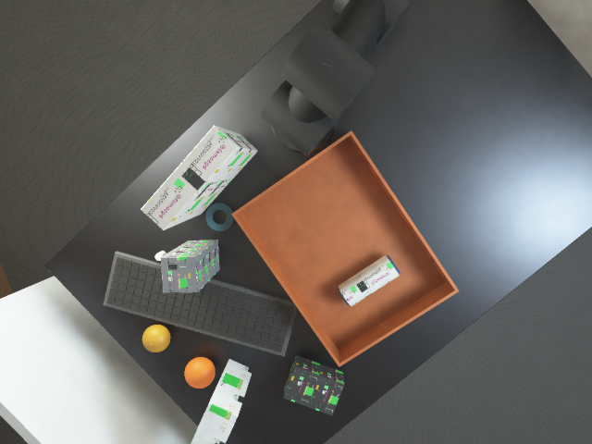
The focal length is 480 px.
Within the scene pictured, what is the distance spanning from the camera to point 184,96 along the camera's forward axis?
6.417ft

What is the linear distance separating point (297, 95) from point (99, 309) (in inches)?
27.20

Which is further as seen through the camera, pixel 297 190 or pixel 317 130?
pixel 297 190

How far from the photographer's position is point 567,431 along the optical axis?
2.052 m

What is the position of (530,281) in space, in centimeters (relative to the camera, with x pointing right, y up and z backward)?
(97.3, -24.7, -198.0)

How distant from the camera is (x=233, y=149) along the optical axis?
788 millimetres

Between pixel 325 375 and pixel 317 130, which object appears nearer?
pixel 317 130

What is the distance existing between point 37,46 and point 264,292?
62.50 inches

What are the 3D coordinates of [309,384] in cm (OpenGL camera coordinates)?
(2.9, -35.6, -104.5)

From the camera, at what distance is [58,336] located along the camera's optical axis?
1.170 metres

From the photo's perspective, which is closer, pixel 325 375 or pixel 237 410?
pixel 237 410

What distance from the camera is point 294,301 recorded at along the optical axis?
1.011 metres

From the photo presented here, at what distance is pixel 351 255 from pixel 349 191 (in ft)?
0.474

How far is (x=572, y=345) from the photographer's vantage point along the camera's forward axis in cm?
200.4

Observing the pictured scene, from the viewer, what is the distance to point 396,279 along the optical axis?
1.067 meters

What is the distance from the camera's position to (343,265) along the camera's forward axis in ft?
3.508

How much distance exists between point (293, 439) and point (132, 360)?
1.688 feet
